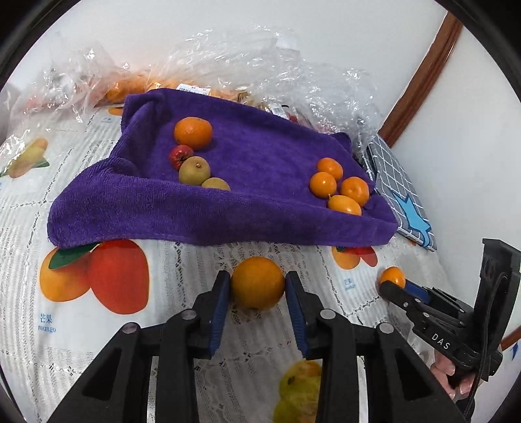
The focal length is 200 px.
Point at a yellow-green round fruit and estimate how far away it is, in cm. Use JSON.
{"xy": [214, 182], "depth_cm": 14.7}
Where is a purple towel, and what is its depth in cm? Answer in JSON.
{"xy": [131, 194], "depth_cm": 10.0}
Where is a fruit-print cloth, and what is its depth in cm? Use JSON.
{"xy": [266, 350], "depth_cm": 10.8}
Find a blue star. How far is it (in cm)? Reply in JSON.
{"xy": [416, 222], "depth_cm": 33.3}
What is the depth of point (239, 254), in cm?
14.6
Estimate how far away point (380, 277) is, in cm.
19.9
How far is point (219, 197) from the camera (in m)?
0.12
